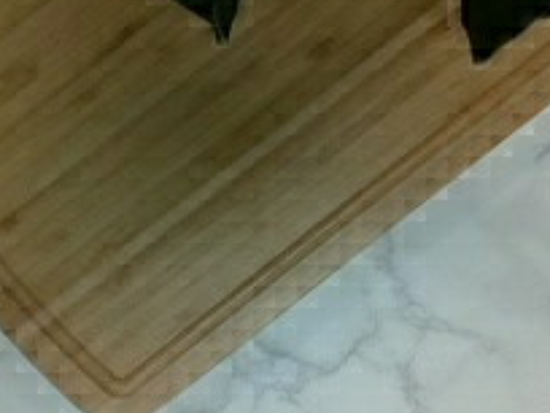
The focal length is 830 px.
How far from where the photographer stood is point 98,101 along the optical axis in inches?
17.20

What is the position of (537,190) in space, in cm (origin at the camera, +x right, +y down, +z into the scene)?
(13.6, -0.9, 45.0)

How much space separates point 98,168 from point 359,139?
0.454 feet

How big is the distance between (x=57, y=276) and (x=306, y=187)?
13.8 centimetres

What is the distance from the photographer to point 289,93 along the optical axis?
0.440 m

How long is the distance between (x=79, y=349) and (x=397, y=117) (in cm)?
20.5

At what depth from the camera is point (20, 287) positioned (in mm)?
428

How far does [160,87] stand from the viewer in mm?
438

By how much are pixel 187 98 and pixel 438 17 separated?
13.8 centimetres

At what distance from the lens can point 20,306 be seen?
0.426 meters

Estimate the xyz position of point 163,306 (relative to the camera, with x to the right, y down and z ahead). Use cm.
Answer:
(-5.8, 5.2, 42.7)

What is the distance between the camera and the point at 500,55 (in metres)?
0.444

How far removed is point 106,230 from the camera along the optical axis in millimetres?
430

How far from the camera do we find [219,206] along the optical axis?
0.434 meters

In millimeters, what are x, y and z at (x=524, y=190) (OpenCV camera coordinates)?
(129, -9, 450)

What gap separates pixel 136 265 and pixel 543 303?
21.1 cm

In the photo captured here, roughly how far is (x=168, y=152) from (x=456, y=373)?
0.188m

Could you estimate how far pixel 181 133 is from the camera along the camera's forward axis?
437mm
